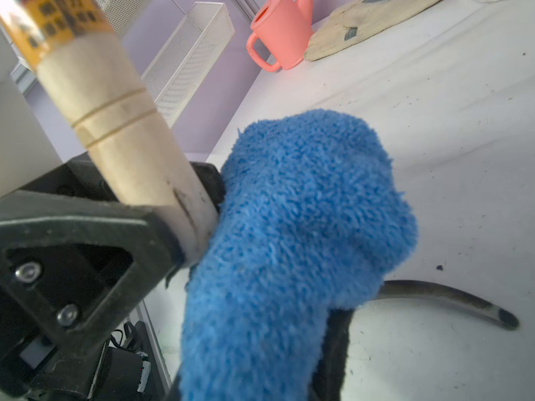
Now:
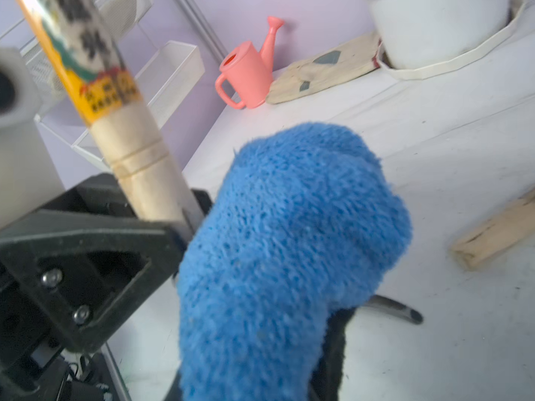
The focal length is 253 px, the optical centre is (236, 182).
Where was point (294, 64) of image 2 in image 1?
[339, 9]
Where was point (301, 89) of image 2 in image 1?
[347, 38]
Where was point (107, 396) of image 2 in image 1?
[145, 364]
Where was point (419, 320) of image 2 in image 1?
[513, 325]
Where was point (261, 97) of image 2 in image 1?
[299, 55]
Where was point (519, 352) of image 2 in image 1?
out of view
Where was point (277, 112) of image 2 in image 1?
[317, 70]
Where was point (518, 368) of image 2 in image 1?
out of view
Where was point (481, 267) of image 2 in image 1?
out of view
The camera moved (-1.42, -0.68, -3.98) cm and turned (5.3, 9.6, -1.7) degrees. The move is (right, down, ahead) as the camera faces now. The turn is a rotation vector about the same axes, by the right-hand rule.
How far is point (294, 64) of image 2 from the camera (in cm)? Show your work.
Same point in image 1: (339, 9)
Lens distortion: small, but non-square pixels can throw off triangulation
Depth ≈ 60.8 cm
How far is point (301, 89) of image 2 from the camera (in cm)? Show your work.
Same point in image 1: (347, 38)
Lens distortion: small, but non-square pixels can throw off triangulation
Depth ≈ 52.8 cm
